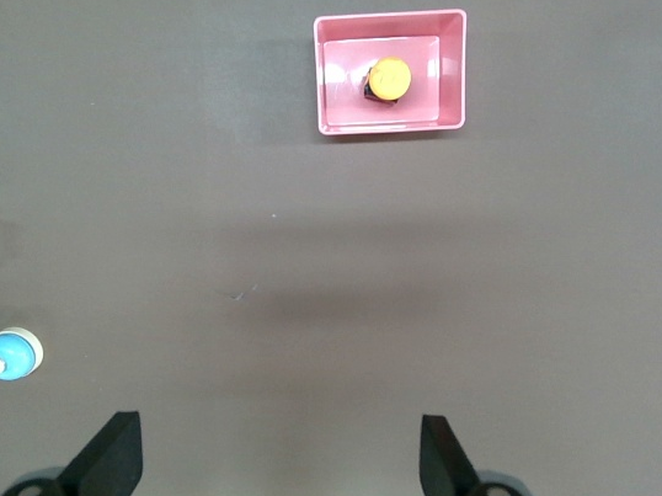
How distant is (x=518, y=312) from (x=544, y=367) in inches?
3.35

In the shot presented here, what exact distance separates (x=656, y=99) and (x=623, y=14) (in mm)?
101

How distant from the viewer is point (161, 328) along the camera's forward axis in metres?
0.585

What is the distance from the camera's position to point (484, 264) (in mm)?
578

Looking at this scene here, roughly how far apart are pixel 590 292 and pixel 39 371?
0.699m

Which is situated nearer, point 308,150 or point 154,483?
point 308,150

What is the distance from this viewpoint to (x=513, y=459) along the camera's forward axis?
0.637 meters

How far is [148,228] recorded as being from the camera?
21.94 inches

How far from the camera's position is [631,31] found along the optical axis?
1.724ft

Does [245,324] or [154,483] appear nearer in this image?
[245,324]

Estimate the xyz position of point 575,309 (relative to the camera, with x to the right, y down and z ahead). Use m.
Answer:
(0.302, 0.076, 0.594)

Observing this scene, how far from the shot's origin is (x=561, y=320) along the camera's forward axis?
59.6cm

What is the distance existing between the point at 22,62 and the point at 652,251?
29.94 inches

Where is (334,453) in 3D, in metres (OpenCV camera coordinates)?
(0.004, 0.274, 0.629)

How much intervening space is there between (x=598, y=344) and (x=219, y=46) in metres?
0.579

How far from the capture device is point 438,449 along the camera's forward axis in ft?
0.412

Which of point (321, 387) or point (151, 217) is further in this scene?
point (321, 387)

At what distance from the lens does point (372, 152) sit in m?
0.546

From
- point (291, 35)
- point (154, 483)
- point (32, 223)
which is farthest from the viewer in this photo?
point (154, 483)

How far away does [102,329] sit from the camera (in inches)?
22.96

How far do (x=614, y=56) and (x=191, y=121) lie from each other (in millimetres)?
474

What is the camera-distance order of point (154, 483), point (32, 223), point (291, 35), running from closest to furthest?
point (291, 35) < point (32, 223) < point (154, 483)

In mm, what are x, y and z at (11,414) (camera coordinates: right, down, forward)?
(-421, 219, 606)
